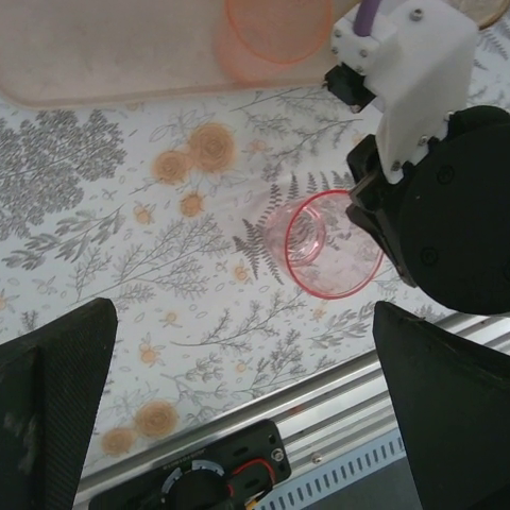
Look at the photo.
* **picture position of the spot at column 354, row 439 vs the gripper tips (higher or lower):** Lower
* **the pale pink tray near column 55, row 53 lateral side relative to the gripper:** Left
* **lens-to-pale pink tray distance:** 340 mm
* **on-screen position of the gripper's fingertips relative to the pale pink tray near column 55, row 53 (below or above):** Below
